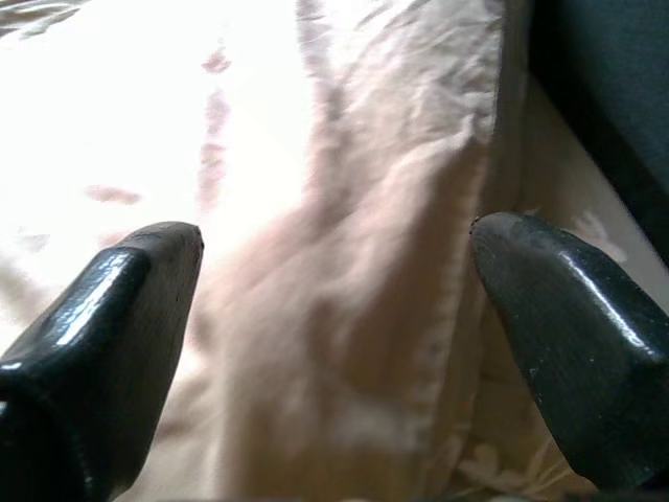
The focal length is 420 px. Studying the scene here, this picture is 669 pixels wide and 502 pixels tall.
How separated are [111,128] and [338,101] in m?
0.116

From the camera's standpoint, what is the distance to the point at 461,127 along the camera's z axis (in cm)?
19.5

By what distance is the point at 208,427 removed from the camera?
110 mm

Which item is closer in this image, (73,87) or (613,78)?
(73,87)

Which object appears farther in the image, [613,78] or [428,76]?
[613,78]

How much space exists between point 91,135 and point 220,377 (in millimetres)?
159

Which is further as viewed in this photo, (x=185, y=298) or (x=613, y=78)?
(x=613, y=78)

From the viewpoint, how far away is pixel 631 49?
294mm

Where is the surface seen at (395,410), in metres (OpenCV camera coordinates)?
(0.019, 0.050, 0.126)

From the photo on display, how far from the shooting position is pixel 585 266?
0.068 meters

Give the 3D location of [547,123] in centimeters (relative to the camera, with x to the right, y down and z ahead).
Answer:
(19.2, -11.0, 37.5)

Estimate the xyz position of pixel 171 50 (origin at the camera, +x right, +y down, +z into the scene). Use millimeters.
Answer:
(-99, -119, 254)

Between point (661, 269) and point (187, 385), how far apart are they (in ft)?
1.100

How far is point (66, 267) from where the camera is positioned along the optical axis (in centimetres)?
15.9

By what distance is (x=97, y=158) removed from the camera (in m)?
0.197

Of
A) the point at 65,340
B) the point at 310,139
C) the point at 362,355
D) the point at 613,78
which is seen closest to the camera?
the point at 65,340

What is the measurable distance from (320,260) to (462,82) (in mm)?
140

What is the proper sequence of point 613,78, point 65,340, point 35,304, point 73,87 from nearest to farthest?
1. point 65,340
2. point 35,304
3. point 73,87
4. point 613,78

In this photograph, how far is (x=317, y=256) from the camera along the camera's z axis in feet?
0.450

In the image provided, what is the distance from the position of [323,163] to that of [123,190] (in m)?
0.088

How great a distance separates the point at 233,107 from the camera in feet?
0.683

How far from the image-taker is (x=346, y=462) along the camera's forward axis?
0.369 feet

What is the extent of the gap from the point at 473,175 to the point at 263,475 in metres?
0.145
